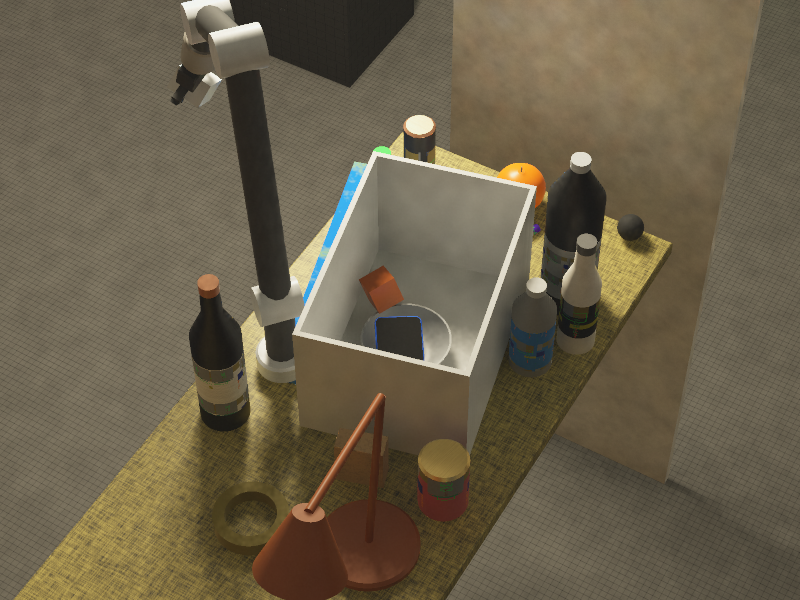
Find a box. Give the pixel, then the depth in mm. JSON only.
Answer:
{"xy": [361, 458], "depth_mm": 2523}

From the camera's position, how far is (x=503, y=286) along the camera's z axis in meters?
2.549

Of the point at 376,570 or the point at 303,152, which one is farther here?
the point at 303,152

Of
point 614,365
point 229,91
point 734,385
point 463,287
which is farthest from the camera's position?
point 734,385

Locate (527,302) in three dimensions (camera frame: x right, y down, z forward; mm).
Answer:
(189, 4, 2597)

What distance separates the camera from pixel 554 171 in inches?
126.47

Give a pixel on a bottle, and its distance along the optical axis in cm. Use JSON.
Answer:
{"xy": [580, 300], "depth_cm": 262.9}

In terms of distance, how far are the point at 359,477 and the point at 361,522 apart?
7.8 centimetres

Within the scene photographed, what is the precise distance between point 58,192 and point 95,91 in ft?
1.181

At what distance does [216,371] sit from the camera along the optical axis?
2523 millimetres

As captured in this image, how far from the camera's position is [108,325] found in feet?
13.097

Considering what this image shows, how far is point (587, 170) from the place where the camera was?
256.9 cm

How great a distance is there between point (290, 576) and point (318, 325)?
554mm

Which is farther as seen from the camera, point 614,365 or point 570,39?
point 614,365

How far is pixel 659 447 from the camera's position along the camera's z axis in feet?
11.900

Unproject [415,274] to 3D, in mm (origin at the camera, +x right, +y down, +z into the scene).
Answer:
(25, -41, 2830)

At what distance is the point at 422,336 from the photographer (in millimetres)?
2674

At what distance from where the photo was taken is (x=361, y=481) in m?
2.568

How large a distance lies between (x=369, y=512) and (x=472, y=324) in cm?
43.5
